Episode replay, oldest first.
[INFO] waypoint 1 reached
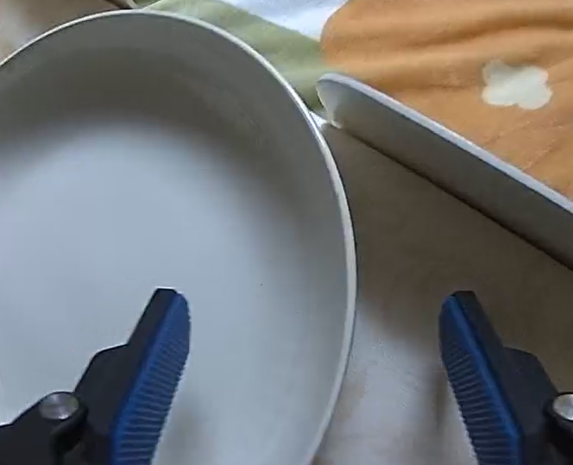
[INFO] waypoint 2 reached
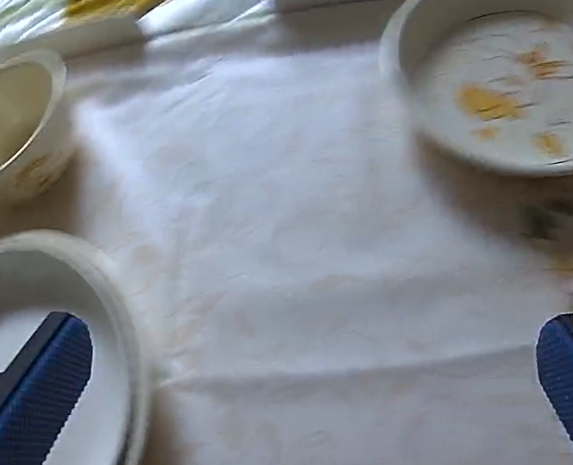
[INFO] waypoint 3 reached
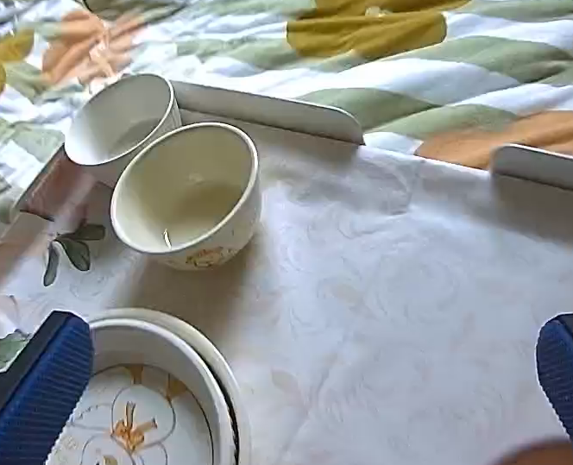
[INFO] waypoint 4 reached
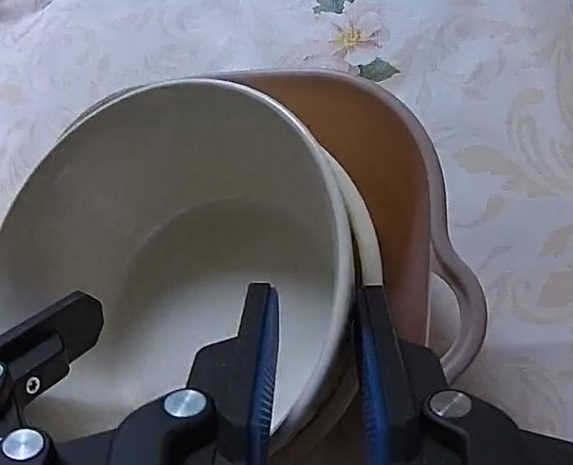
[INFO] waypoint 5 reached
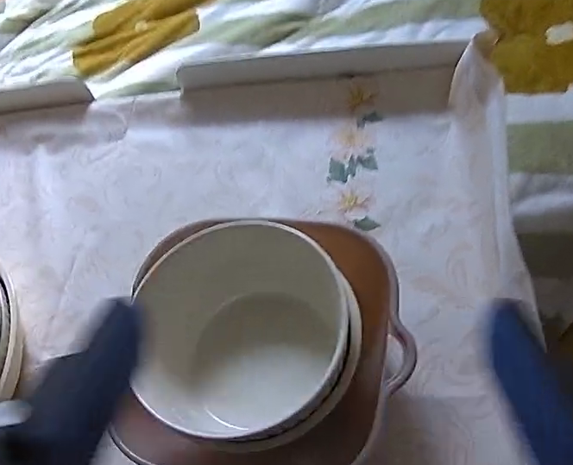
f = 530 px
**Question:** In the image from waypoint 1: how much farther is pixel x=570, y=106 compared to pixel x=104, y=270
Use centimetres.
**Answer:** Approximately 13.1 cm.

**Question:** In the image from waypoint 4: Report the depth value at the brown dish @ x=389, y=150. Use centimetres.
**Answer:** I'd estimate 13.6 cm.

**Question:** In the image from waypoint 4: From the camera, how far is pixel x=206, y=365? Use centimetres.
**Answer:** 9.3 cm, roughly.

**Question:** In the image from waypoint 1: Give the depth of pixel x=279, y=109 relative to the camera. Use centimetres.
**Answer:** I'd estimate 13.4 cm.

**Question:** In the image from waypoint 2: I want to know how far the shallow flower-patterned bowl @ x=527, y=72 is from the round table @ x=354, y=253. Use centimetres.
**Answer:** Looks like 16.4 cm.

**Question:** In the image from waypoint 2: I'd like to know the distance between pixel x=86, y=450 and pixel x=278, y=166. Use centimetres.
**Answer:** Approximately 19.8 cm.

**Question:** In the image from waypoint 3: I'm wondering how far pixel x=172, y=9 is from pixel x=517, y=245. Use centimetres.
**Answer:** Just about 88.8 cm.

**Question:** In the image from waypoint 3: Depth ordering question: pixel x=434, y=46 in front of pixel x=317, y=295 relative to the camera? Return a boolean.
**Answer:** False

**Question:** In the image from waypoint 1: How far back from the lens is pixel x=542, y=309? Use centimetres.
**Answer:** I'd estimate 11.8 cm.

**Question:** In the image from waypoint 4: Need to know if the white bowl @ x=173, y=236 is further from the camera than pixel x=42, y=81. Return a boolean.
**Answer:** False

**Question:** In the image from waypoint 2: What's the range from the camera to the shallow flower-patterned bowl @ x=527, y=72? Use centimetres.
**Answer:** About 30.4 cm from the camera.

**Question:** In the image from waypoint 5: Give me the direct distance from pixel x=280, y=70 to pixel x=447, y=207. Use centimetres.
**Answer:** Close to 17.9 cm.

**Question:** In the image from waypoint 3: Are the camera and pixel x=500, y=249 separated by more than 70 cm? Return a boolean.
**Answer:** False

